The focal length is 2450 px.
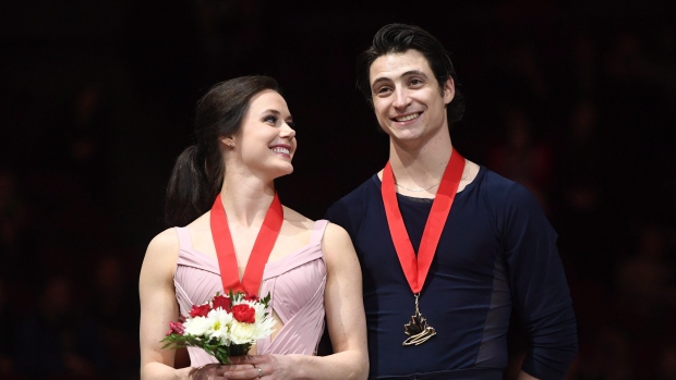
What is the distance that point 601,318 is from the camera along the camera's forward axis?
15164mm

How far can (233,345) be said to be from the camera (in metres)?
7.88

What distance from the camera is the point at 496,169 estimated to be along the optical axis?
1482cm

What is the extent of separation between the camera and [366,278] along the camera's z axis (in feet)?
29.8

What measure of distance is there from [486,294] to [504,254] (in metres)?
0.17

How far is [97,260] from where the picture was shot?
15570 mm

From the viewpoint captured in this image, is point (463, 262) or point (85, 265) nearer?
point (463, 262)

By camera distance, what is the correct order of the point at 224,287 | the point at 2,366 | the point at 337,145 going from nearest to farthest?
the point at 224,287 < the point at 2,366 < the point at 337,145

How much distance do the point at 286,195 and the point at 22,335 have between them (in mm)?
2221

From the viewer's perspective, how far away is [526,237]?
8.88 metres

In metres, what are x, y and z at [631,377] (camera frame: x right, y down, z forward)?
(1.71, 1.09, 14.23)

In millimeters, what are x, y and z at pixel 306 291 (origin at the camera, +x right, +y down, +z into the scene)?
(-107, 350, 8445)

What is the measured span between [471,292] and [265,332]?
136cm

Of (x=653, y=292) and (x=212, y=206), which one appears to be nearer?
(x=212, y=206)

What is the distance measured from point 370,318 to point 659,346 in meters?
6.10

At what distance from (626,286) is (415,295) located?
6674 millimetres

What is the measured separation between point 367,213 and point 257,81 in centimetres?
71

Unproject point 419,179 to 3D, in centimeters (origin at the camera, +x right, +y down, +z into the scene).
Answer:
(31, -4, 926)

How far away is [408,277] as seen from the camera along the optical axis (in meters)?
8.89

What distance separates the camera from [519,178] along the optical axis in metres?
14.8

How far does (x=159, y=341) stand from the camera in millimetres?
8250

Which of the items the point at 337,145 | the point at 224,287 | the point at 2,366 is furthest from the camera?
the point at 337,145

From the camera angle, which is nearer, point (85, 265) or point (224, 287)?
point (224, 287)
